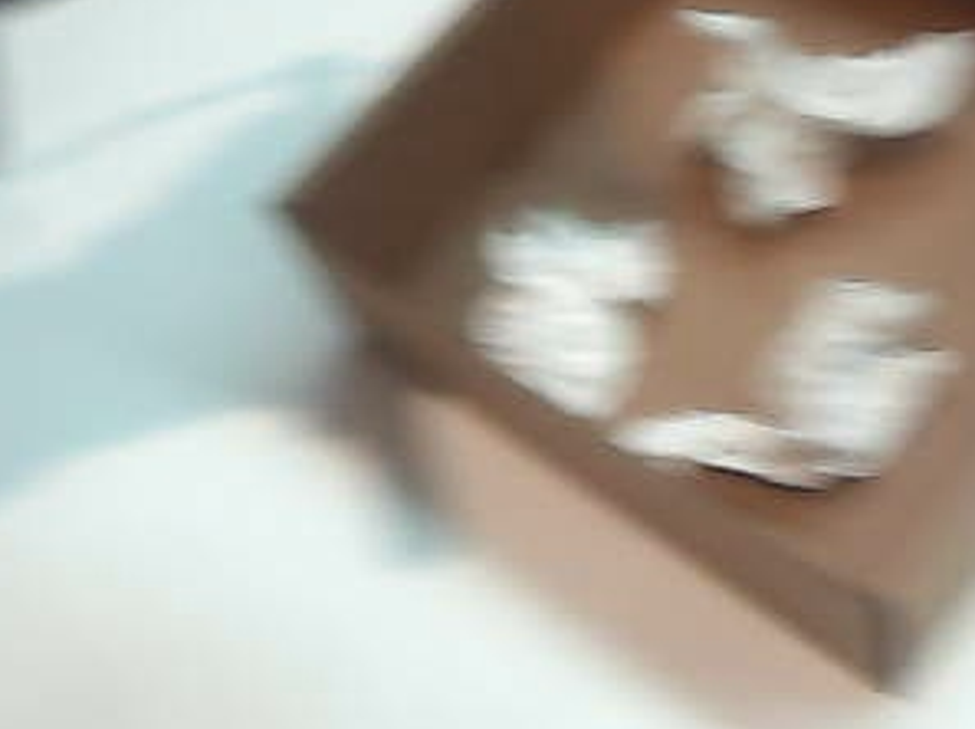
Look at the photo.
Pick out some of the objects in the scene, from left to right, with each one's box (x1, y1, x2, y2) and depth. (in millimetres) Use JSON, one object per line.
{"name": "crumpled white paper", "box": [466, 210, 673, 420], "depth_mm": 391}
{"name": "crumpled white paper", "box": [614, 279, 959, 489], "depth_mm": 354}

